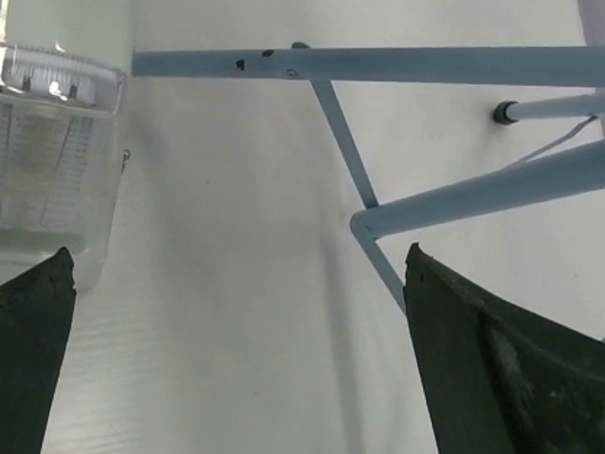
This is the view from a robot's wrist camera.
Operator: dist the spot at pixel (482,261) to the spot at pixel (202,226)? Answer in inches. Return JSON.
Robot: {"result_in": 9.1}
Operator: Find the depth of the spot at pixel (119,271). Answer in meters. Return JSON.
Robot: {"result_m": 0.322}
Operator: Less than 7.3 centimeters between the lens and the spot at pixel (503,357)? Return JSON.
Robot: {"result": false}
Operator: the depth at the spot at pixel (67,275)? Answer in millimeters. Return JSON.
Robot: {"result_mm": 140}
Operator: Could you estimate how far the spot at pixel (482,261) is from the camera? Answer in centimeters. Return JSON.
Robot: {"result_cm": 46.2}
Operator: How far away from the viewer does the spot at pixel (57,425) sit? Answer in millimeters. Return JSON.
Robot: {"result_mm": 295}
